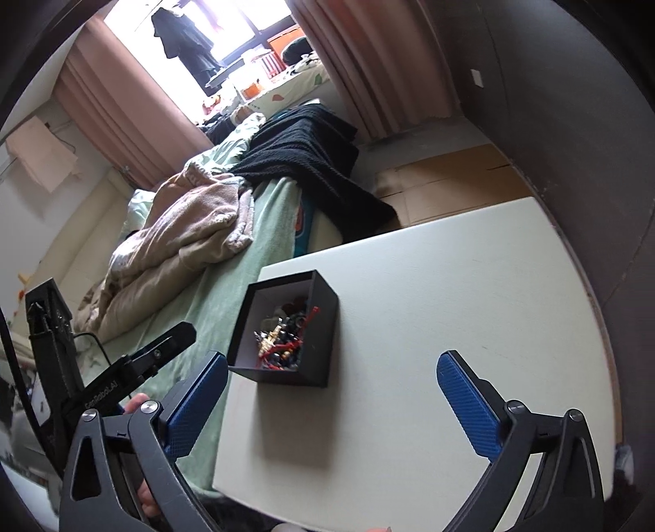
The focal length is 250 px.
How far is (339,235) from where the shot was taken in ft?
2.82

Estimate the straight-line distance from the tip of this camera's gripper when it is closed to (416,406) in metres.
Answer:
0.12

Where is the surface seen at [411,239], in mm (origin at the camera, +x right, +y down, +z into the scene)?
(102, -54, 306)

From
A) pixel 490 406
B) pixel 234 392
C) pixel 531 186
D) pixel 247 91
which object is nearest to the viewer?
pixel 490 406

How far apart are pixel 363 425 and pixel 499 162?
120.2cm

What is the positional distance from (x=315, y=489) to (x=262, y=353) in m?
0.15

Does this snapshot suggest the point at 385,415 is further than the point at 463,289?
No

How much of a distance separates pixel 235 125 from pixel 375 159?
1000 mm

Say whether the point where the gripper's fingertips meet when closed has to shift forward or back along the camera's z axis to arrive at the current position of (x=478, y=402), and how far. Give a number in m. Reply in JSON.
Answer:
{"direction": "back", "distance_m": 0.061}

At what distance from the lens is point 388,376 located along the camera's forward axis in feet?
0.74

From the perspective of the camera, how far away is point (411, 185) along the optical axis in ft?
3.47

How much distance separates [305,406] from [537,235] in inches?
12.69

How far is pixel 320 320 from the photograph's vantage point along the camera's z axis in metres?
0.26

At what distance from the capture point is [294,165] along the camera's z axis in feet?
2.16

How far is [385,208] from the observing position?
91.3cm

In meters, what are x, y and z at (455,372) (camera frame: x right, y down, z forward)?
(0.050, 0.036, 0.088)

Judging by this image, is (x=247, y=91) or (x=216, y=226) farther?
(x=247, y=91)

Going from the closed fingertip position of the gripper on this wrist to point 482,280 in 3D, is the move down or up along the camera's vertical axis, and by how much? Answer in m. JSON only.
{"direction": "up", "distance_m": 0.037}

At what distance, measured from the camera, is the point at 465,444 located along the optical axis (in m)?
0.15

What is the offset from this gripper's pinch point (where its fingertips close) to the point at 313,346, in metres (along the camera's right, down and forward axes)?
(-0.018, 0.026, 0.110)

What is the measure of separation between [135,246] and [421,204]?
1.06 m

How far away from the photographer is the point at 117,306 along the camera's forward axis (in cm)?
59.8

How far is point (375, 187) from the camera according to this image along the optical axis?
1.17 meters

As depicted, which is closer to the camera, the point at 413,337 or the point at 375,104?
the point at 413,337

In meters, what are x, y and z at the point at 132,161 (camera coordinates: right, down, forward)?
(-1.705, -1.033, 1.477)

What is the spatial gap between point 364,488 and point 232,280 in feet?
1.32

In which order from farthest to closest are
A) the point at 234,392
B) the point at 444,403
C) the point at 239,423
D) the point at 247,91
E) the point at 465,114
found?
the point at 247,91 → the point at 465,114 → the point at 234,392 → the point at 239,423 → the point at 444,403
